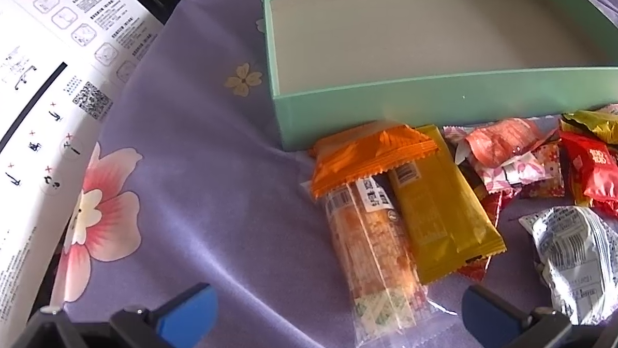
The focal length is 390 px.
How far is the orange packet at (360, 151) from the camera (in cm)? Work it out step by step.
Real size ≈ 6.1 cm
Endpoints: (314, 170), (417, 130)
Apparent size = √((417 - 314)² + (170 - 130)²) = 110 px
Distance = focal length × real size / apparent size = 390 × 6.1 / 110 = 21.6 cm
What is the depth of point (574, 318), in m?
0.20
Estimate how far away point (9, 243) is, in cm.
28.7
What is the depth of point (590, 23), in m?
0.37
